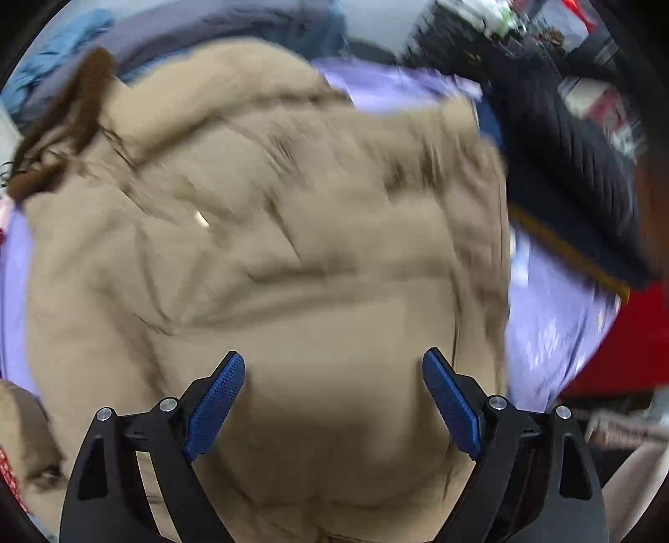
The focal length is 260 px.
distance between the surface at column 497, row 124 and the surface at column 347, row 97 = 21.6 cm
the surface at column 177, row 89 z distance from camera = 18.2 cm
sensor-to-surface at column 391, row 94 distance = 37.1 cm
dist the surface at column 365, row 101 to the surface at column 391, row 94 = 7.4 cm
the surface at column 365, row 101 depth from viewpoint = 34.7 cm
